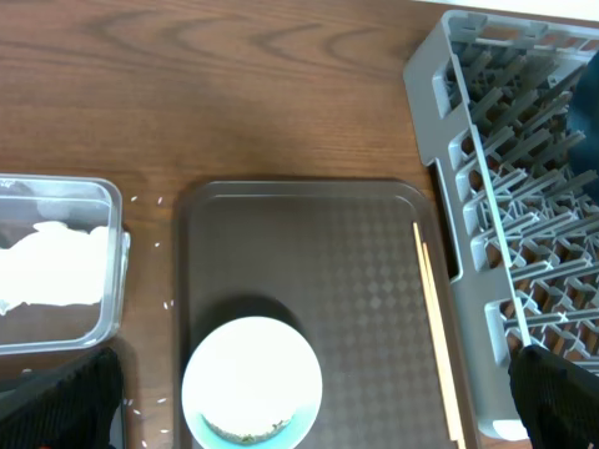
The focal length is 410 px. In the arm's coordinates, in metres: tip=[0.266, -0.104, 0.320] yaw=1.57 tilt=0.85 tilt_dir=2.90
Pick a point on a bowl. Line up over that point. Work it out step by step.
Bowl: at (250, 382)
Going straight down, the gripper lands at: (227, 373)
Gap right in the image ≈ 0.022 m
Gap up in the image ≈ -0.008 m
Image right, in the arm's axes = (cos(yaw), sin(yaw)) = (cos(1.57), sin(1.57)) = (0.001, 1.000)
Image up, in the arm's axes = (-sin(yaw), cos(yaw)) = (-1.000, 0.001)
Move = gap right × image right + gap up × image up = 0.022 × (0.001, 1.000) + (-0.008) × (-1.000, 0.001) = (0.008, 0.022) m
New position = tip + move = (0.266, -0.104) + (0.008, 0.022) = (0.274, -0.082) m
Distance to move = √(0.008² + 0.022²) = 0.023 m
Lined up already (within 0.02 m)? 0.023 ≥ 0.02, so no
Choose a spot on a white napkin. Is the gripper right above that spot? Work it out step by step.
White napkin: at (18, 261)
Going straight down, the gripper lands at: (227, 373)
Gap right in the image ≈ -0.188 m
Gap up in the image ≈ 0.088 m
Image right, in the arm's axes = (cos(yaw), sin(yaw)) = (cos(1.57), sin(1.57)) = (0.001, 1.000)
Image up, in the arm's axes = (-sin(yaw), cos(yaw)) = (-1.000, 0.001)
Move = gap right × image right + gap up × image up = -0.188 × (0.001, 1.000) + 0.088 × (-1.000, 0.001) = (-0.088, -0.188) m
New position = tip + move = (0.266, -0.104) + (-0.088, -0.188) = (0.178, -0.292) m
Distance to move = √((-0.088)² + (-0.188)²) = 0.208 m
Lined up (within 0.02 m)? 0.208 ≥ 0.02, so no
